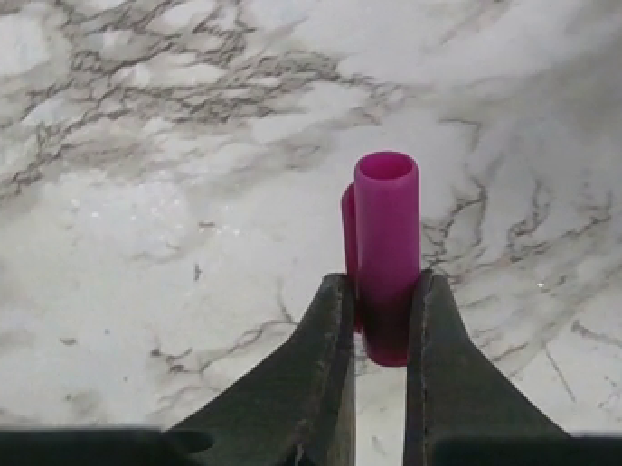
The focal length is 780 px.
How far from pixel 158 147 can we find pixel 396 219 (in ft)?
0.66

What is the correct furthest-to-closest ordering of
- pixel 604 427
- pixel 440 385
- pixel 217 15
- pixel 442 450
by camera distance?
pixel 604 427 → pixel 217 15 → pixel 440 385 → pixel 442 450

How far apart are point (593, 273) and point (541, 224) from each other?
0.105ft

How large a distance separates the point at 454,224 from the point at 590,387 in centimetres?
9.4

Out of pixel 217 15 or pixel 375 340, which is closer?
pixel 375 340

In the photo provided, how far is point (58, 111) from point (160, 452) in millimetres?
295

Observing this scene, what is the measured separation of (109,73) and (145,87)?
14 mm

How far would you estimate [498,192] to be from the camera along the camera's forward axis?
318 mm

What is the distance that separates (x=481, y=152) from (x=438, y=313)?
8.19 inches

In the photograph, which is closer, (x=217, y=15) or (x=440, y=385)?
(x=440, y=385)

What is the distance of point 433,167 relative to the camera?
0.32m

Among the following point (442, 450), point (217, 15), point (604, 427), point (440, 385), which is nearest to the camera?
point (442, 450)

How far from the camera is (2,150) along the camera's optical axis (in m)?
0.31

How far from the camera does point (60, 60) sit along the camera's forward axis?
1.014ft

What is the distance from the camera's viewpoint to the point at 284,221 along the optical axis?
318 millimetres

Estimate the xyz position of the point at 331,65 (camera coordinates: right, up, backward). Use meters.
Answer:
(0.009, 0.066, -0.311)

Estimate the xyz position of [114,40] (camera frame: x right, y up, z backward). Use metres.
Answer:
(-0.073, 0.074, -0.308)

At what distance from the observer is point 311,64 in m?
0.31

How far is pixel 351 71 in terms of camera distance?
1.020 ft

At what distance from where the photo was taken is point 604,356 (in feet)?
1.08

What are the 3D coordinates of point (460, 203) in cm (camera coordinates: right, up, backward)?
(6.2, 1.2, -31.8)

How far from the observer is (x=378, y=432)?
0.08 meters

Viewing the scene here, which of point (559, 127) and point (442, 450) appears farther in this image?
point (559, 127)
